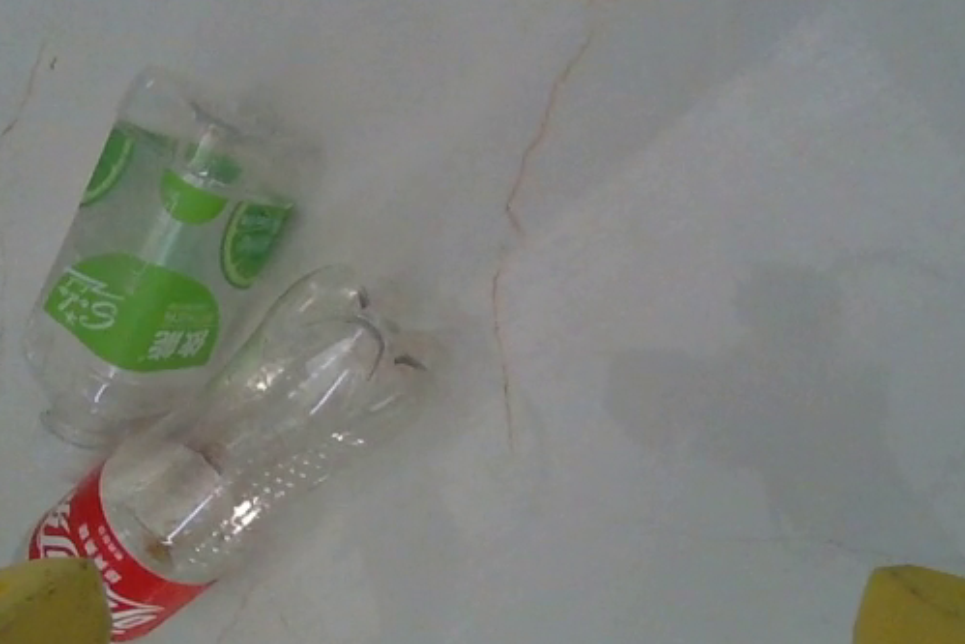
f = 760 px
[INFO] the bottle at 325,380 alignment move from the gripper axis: 1.9 inches left; 2.0 inches down
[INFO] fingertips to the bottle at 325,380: 6.0 inches
